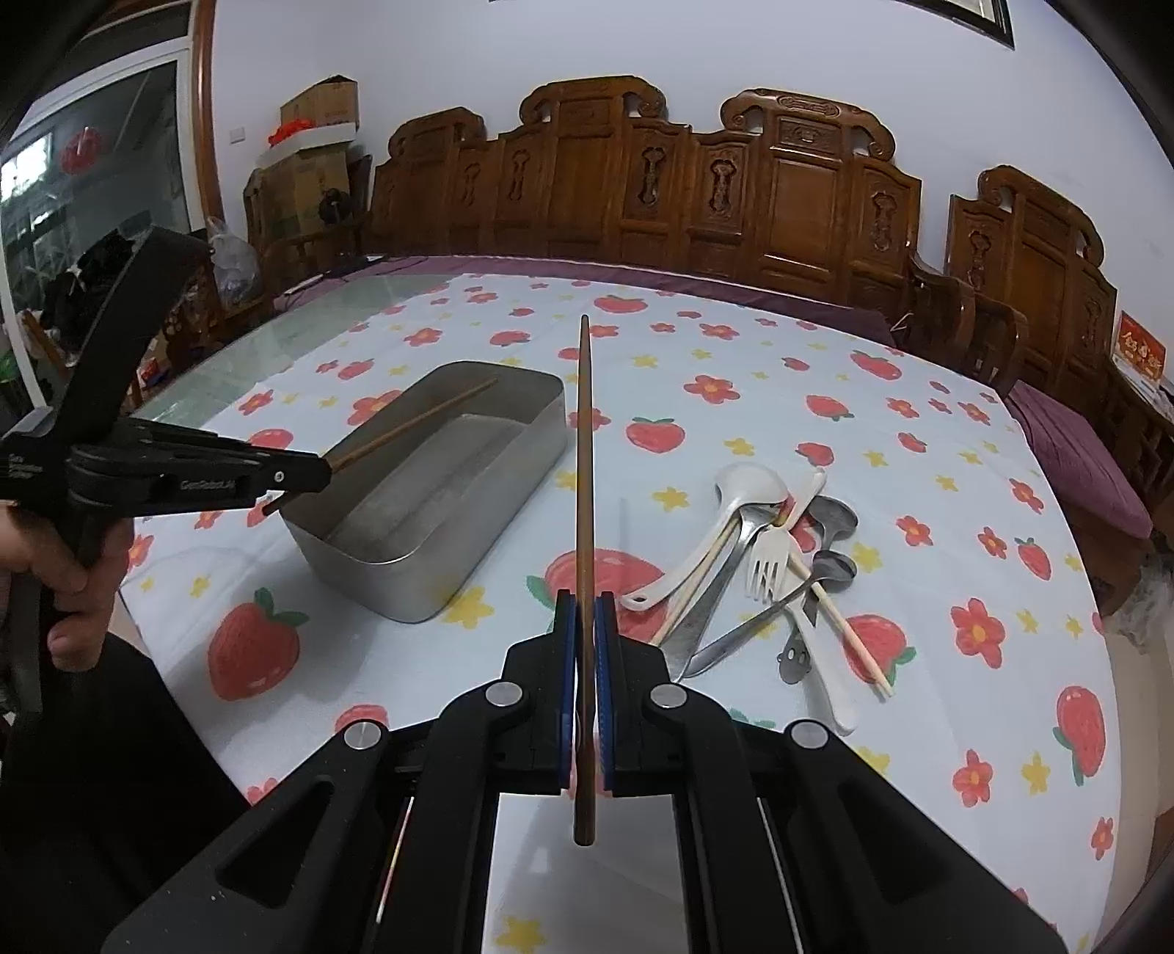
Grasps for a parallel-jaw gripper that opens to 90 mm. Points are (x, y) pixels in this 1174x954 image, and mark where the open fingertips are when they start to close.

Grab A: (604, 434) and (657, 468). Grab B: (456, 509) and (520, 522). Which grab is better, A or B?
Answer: B

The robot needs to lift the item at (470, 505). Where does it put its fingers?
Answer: [[318, 604], [376, 559]]

